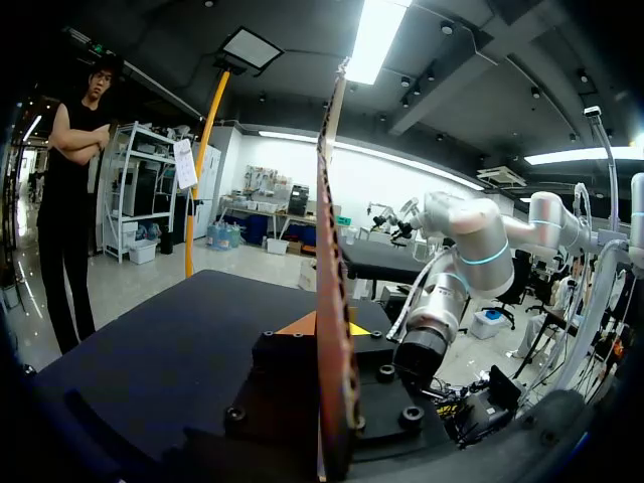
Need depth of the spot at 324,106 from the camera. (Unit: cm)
approx. 414.7 centimeters

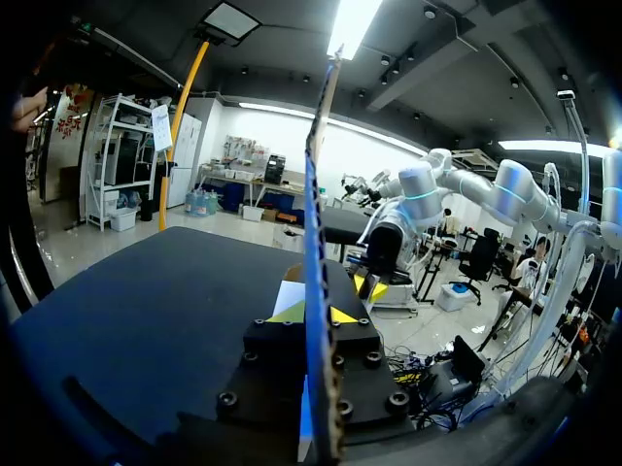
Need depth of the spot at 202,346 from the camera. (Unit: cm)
approx. 24.2 centimeters

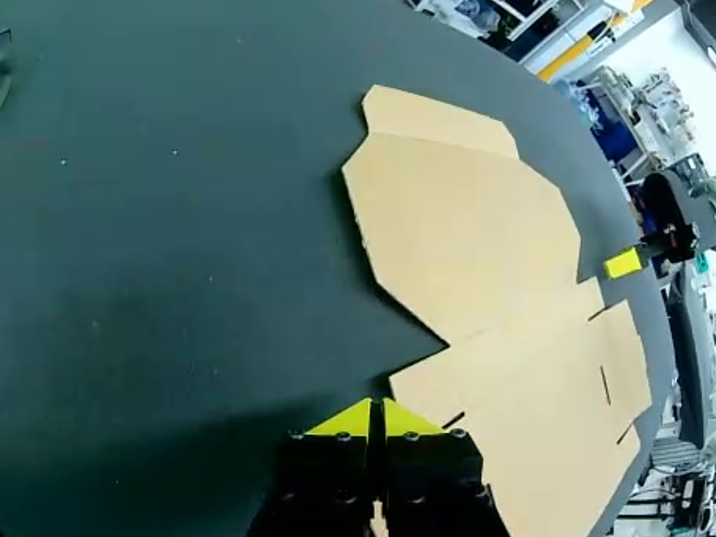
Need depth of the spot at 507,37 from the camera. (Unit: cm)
approx. 250.2 centimeters

